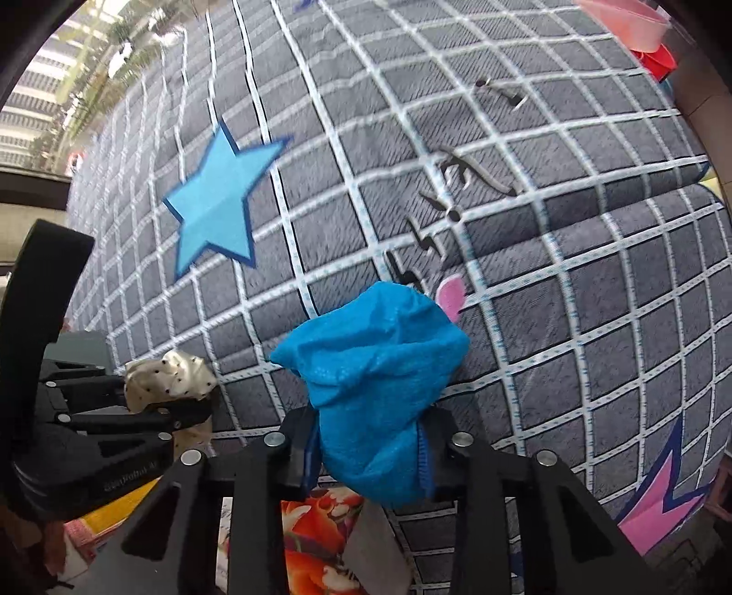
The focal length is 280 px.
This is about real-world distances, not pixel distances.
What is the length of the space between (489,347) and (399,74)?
167mm

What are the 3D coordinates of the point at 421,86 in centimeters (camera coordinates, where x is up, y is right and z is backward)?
(13.3, 3.1, -12.4)

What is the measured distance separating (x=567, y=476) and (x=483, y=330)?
0.080 metres

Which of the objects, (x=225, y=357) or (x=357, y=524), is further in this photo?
(x=225, y=357)

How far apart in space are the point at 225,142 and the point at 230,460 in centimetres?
20.6

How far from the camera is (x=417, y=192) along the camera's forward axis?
0.426 ft

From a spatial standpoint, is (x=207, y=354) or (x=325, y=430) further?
(x=207, y=354)

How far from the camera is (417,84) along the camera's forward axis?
4.91 inches

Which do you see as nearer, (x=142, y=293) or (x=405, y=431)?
(x=405, y=431)

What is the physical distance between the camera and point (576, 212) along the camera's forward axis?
10.7 cm

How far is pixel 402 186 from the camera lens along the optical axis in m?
0.132

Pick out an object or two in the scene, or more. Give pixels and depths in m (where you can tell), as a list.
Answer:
- mat (572, 321): 0.113 m
- dotted cloth (172, 378)
- star (217, 202): 0.166 m
- blue cloth (375, 366): 0.089 m

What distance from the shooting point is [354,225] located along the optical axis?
139 millimetres

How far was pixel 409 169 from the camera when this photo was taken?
13.0 centimetres

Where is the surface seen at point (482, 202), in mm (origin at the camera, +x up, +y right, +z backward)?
(53, 54, -120)

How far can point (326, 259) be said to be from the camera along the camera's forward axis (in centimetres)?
14.3

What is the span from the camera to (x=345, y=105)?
0.449 ft

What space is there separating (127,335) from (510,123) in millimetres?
358
